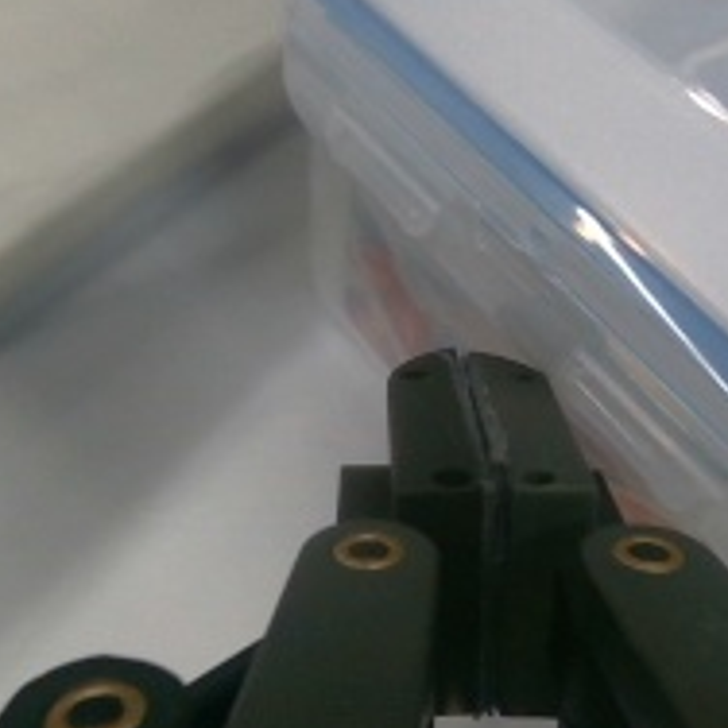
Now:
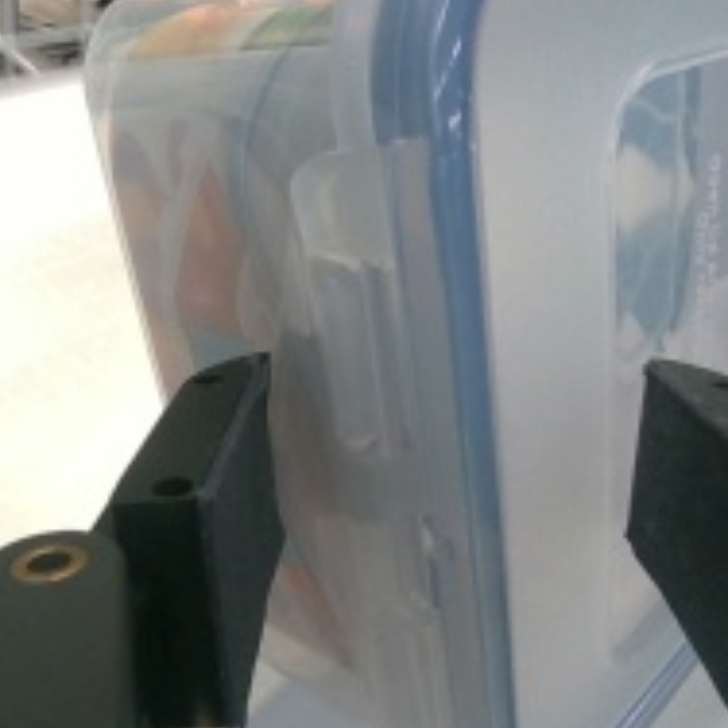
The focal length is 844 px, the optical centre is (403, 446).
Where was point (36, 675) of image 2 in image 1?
on the gripper
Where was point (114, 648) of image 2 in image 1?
on the gripper
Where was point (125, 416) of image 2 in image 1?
out of view
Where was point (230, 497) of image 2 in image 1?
on the gripper
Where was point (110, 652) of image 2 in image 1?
on the gripper
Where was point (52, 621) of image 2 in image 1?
on the gripper
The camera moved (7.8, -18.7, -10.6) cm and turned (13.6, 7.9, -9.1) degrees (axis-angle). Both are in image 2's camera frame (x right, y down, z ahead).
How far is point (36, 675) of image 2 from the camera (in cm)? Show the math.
In image 1: it moves with the camera, so can't triangulate
Depth: about 6.2 cm
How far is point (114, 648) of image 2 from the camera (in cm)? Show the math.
In image 1: it moves with the camera, so can't triangulate
Depth: about 6.5 cm
